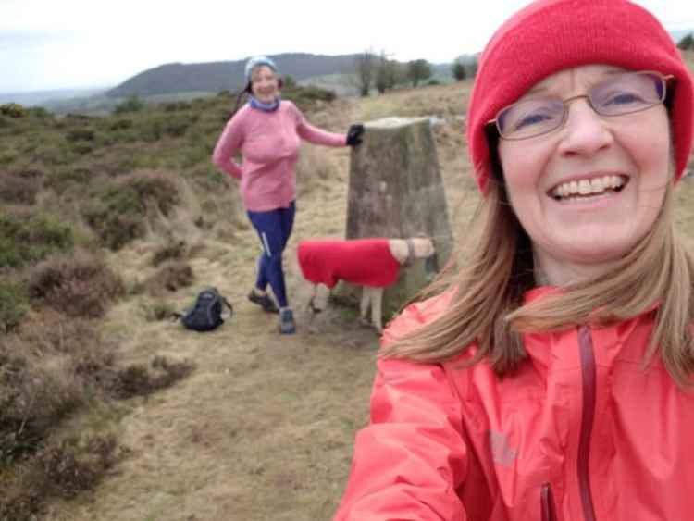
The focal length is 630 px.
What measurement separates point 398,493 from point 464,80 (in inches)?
1294

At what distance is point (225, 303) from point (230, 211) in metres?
3.23

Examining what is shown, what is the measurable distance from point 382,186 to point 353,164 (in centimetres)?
33

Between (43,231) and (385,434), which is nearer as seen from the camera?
(385,434)

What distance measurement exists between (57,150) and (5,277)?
7.58 meters

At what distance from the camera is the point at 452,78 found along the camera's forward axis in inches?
1406

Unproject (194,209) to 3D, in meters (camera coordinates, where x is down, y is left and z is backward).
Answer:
(-0.67, 2.00, -8.27)

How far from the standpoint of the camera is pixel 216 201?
877 centimetres

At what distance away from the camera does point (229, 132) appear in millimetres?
4367

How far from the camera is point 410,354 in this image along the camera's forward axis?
1385mm

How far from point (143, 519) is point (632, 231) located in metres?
2.74

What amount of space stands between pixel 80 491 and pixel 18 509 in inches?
11.1

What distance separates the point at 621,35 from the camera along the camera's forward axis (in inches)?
47.4

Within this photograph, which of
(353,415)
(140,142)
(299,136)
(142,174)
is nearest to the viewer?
(353,415)

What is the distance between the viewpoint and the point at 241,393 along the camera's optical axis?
413 cm

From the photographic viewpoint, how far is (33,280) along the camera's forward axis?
5590mm

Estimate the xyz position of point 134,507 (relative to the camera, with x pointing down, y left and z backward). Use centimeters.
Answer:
(123, 106, -314)

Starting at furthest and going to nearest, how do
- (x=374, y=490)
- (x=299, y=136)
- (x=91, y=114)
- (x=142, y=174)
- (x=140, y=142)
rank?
(x=91, y=114) > (x=140, y=142) > (x=142, y=174) > (x=299, y=136) > (x=374, y=490)

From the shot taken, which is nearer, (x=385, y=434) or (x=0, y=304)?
(x=385, y=434)

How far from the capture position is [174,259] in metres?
6.73

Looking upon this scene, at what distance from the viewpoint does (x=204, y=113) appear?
57.3 ft

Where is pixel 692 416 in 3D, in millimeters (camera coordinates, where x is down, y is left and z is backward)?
(290, -641, -1169)

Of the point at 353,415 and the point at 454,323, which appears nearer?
the point at 454,323
